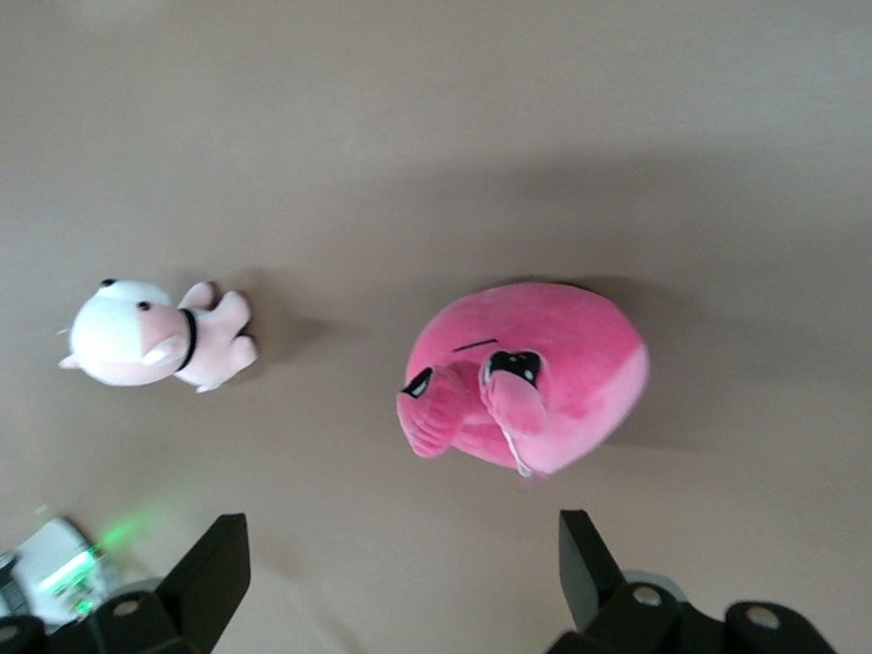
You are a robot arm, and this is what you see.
> The small pale pink-and-white plush animal width? Use inches. Return JSON.
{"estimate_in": 3.7}
> Locate a pink toy with one point. Return JSON.
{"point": [523, 376]}
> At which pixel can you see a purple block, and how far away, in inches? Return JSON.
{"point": null, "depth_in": null}
